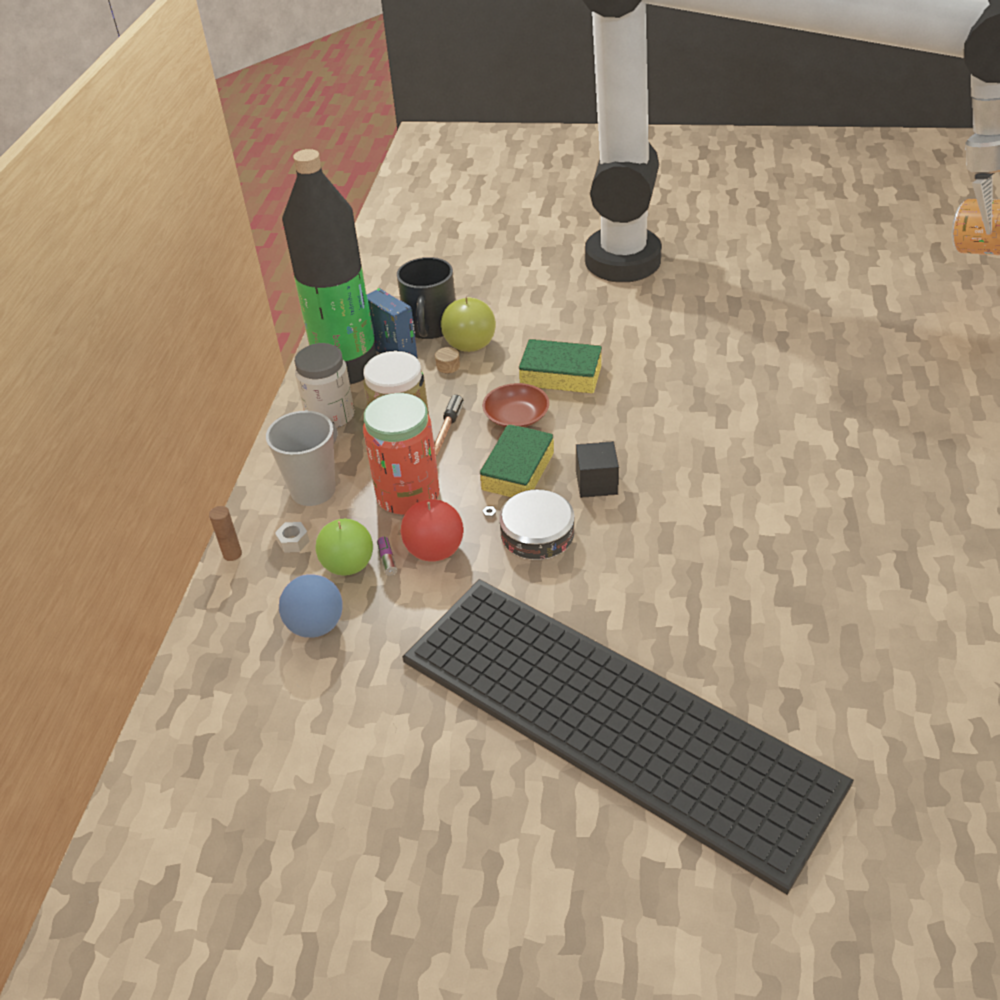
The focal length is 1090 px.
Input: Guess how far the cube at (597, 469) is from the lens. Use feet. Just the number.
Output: 4.1
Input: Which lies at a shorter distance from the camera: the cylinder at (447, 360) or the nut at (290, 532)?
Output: nut
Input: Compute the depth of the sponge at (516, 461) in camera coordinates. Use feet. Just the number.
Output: 4.3
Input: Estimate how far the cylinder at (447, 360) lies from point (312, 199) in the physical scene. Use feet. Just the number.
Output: 0.9
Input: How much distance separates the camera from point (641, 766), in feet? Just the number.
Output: 3.3
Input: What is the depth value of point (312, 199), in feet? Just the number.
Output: 4.3
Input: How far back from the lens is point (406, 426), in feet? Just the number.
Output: 3.9
